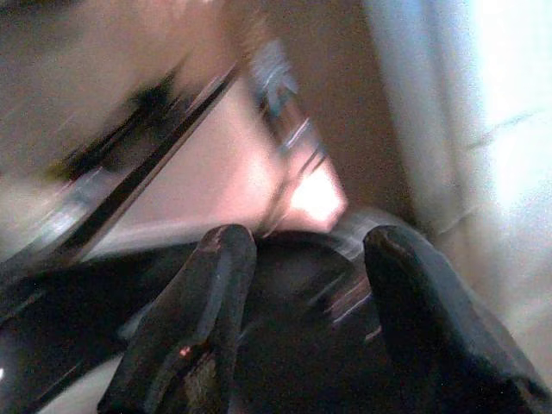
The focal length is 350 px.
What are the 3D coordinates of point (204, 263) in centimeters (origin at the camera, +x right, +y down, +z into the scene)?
(-1.6, 1.2, 7.4)

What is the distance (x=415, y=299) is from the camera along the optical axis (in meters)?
0.070

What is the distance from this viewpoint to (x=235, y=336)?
78 mm

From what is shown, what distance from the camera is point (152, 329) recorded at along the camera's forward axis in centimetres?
6.1

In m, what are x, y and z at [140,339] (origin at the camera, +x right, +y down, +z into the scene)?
(-0.024, 0.023, 0.060)

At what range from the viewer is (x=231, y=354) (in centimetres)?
7.4

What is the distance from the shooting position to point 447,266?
7.3cm

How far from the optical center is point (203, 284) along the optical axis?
2.66 inches

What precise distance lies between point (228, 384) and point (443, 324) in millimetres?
44

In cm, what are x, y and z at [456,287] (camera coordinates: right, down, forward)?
(3.4, 1.6, 6.7)

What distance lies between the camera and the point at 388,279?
3.26 inches

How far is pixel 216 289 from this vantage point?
2.66 inches

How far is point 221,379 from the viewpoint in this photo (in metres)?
0.067
